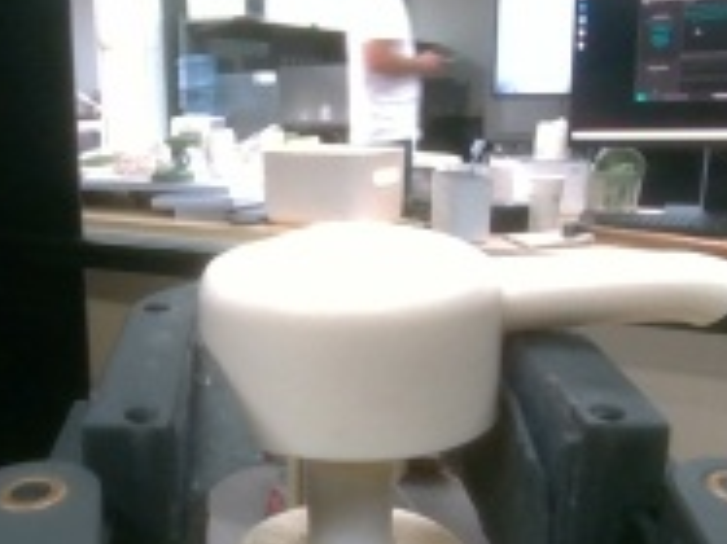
How far away does the surface at (612, 398) sit from the point where this was shot?
That's 8.0 centimetres.

depth of the surface at (192, 83)
Roughly 517.5 centimetres.

The surface at (647, 507) closer than the surface at (91, 169)? Reply YES or NO.
YES

Next: depth of the surface at (157, 106) minus depth of the surface at (600, 518).
488.6 centimetres, approximately.

